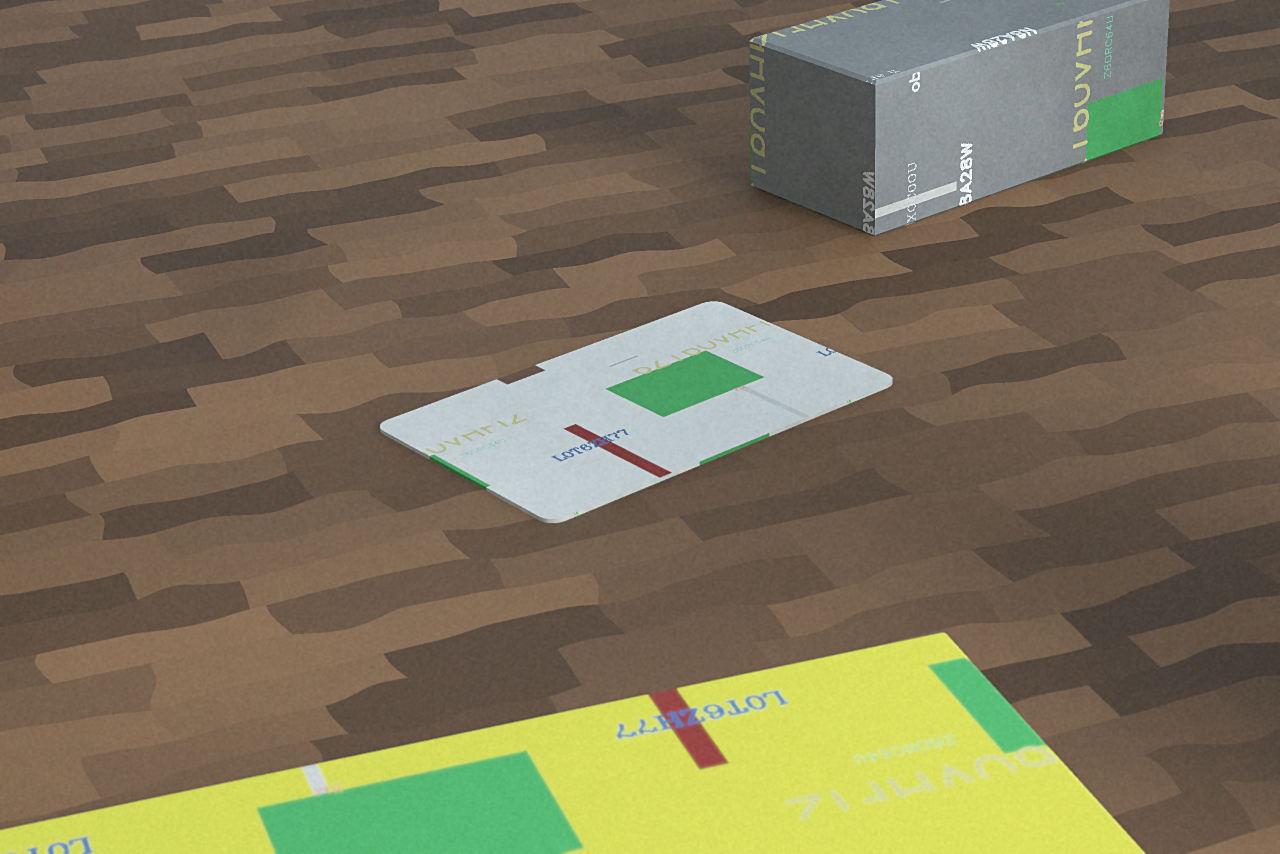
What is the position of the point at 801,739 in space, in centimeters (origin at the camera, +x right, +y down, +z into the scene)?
(1.9, 3.6, 32.8)

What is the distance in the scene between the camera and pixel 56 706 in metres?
0.454

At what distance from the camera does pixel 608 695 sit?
1.483ft

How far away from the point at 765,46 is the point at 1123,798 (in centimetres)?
25.2

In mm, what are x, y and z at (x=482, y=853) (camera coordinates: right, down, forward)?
(-17, 46, 309)

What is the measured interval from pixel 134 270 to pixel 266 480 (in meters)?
0.109

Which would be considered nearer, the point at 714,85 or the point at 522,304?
the point at 522,304

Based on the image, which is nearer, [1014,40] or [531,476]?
[531,476]

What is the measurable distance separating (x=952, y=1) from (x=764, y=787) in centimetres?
36.3

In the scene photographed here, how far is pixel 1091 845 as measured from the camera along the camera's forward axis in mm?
307

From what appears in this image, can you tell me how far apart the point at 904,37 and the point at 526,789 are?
0.341 m

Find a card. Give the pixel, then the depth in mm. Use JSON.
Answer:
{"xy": [633, 409], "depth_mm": 544}

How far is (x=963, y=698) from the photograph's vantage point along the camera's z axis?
0.335 meters

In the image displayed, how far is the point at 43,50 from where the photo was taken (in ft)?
2.468

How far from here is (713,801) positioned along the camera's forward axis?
31.7 centimetres

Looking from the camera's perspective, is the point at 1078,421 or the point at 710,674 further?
the point at 1078,421

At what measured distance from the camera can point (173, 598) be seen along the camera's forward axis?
48.4 cm

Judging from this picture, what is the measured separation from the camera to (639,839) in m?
0.311
